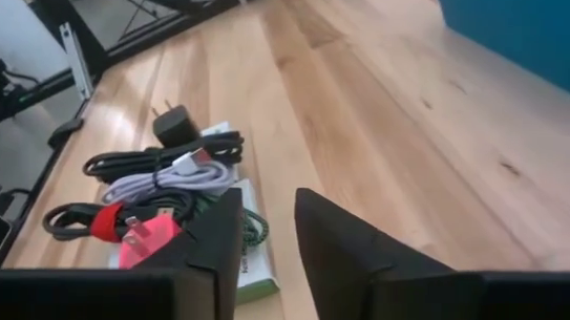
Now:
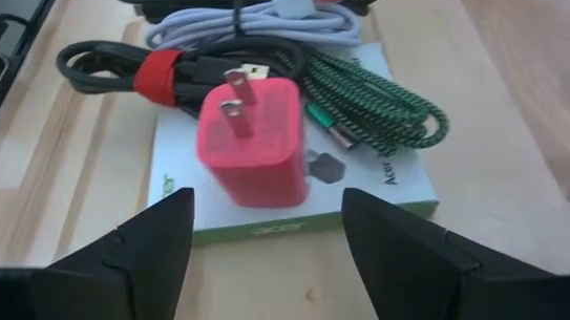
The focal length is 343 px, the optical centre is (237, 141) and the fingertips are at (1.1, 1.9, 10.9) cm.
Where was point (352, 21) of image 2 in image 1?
[222, 170]
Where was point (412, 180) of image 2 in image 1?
[255, 268]
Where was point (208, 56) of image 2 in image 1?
[136, 205]
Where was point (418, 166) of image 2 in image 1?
[259, 257]
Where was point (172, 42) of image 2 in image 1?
[119, 198]
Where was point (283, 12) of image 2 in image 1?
[181, 171]
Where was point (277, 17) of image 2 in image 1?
[177, 175]
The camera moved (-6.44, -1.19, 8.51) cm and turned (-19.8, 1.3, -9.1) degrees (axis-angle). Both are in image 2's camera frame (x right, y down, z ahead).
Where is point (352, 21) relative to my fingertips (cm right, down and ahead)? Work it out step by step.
Same point in image 1: (222, 170)
Lens distortion: small
With the camera's turn undone = (222, 170) rotated by (19.8, -1.3, 9.1) degrees = (219, 46)
Shift in x = 219 - 352 = -133 px
Pixels from centre = 219 - 237 = -18 px
Depth = (focal length · move right - pixels from centre · move ahead) / shift = (343 · (-6.44) - (-18) · 8.51) / (-133) = (-2208.92 - (-153.18)) / (-133) = -2055.74 / (-133) = 15.5 cm
Right of the camera = (x - centre x) · depth / focal length = (352 - 237) · 15.5 / 343 = 5.2 cm
Down from the camera = (y - centre y) · depth / focal length = (21 - 141) · 15.5 / 343 = -5.4 cm
From the fingertips = (right, down, depth) - fingertips = (5.2, -5.4, 15.5) - (1.1, 1.9, 10.9) = (4.1, -7.3, 4.6) cm
Between the fingers? no
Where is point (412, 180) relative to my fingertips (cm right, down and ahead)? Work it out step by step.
Same point in image 1: (255, 268)
Lens distortion: small
With the camera's turn undone = (255, 268) rotated by (19.8, -1.3, 9.1) degrees = (236, 145)
Shift in x = 236 - 412 = -176 px
Pixels from centre = 236 - 237 = -1 px
Depth = (focal length · move right - pixels from centre · move ahead) / shift = (343 · (-6.44) - (-1) · 8.51) / (-176) = (-2208.92 - (-8.51)) / (-176) = -2200.41 / (-176) = 12.5 cm
Right of the camera = (x - centre x) · depth / focal length = (412 - 237) · 12.5 / 343 = 6.4 cm
Down from the camera = (y - centre y) · depth / focal length = (180 - 141) · 12.5 / 343 = 1.4 cm
From the fingertips = (right, down, depth) - fingertips = (6.4, 1.4, 12.5) - (1.1, 1.9, 10.9) = (5.3, -0.5, 1.6) cm
Between the fingers? no
